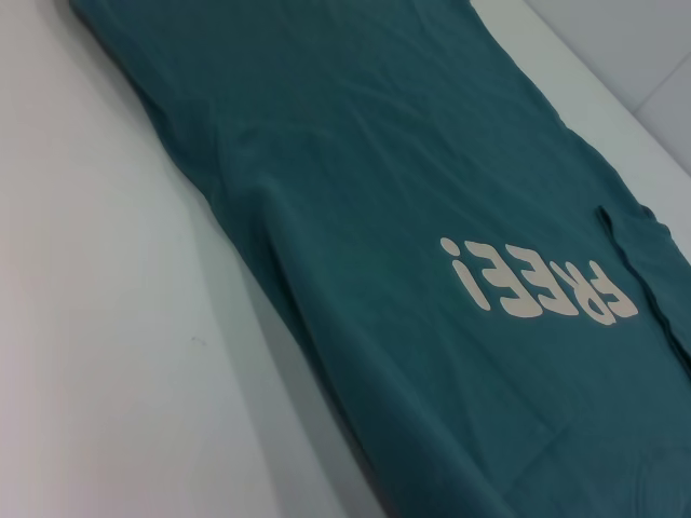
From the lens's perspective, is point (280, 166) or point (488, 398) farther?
point (280, 166)

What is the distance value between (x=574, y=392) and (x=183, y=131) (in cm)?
22.2

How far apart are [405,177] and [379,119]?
2.37 inches

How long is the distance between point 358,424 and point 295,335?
1.79 inches

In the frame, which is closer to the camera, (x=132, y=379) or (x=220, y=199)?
(x=132, y=379)

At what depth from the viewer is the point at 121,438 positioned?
180mm

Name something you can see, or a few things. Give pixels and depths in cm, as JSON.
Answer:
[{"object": "shirt", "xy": [432, 163], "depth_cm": 42.6}]

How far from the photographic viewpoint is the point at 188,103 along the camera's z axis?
310mm

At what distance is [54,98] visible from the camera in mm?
263

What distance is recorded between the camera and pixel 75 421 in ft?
0.576

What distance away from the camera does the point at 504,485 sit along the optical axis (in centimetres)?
24.6

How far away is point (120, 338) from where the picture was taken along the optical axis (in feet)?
0.661

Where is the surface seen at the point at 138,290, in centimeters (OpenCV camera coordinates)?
(-6.6, 0.9, 21.8)

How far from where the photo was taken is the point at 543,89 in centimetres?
76.2

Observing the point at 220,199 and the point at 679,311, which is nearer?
the point at 220,199

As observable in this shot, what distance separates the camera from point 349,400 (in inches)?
8.70

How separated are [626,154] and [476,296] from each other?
0.525 meters

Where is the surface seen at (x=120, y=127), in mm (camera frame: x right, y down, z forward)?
(-90, -56, 273)
